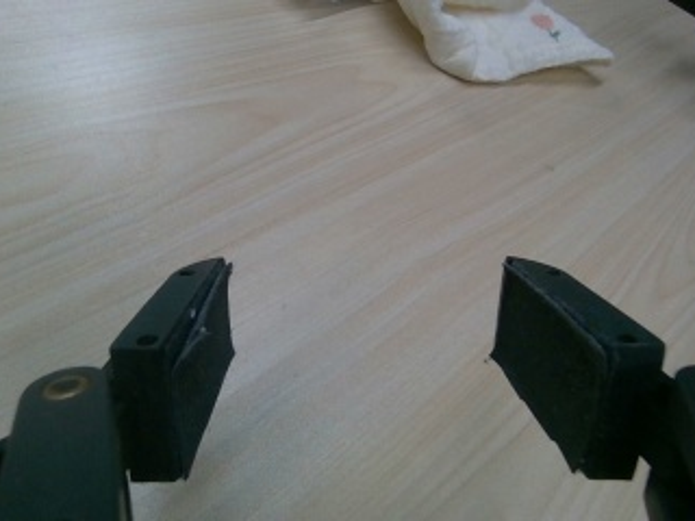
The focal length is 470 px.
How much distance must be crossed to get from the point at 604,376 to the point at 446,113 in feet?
0.71

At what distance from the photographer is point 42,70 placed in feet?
0.63

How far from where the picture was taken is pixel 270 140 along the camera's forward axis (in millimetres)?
210

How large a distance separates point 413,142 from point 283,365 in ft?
0.45

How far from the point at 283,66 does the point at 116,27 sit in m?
0.08

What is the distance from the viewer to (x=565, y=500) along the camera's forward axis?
15.6 centimetres

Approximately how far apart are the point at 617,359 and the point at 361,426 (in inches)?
3.71

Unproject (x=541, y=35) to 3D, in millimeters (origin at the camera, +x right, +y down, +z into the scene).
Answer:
(131, -152, 325)

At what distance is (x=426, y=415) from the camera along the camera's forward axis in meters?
0.16

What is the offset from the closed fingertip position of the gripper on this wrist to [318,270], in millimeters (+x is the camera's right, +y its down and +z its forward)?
(-14, -4, 64)

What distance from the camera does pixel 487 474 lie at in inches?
6.02

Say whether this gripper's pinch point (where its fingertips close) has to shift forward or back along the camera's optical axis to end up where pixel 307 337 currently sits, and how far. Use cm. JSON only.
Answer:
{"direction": "forward", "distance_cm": 4.7}

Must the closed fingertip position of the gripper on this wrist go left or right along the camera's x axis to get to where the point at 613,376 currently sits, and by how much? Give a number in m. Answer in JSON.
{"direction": "right", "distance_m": 0.036}

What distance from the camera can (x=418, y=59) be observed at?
11.32 inches

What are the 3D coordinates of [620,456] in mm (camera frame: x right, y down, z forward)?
(42, 30, 75)

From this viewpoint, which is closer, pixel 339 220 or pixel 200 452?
pixel 200 452

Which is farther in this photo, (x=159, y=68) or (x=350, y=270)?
(x=159, y=68)

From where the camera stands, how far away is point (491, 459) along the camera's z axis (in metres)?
0.16

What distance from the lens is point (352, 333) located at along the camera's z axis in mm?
167

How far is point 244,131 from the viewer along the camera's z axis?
20.8 cm

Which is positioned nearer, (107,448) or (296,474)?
(107,448)

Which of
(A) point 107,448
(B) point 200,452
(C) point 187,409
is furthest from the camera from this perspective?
(B) point 200,452

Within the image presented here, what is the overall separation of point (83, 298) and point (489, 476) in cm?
14.1

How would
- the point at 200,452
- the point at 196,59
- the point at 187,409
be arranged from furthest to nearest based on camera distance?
the point at 196,59, the point at 200,452, the point at 187,409

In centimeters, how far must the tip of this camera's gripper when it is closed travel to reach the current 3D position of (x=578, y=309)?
4.9

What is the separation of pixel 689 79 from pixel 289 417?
43.3 centimetres

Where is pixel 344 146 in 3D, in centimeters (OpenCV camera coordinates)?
(-0.2, -5.3, 22.1)
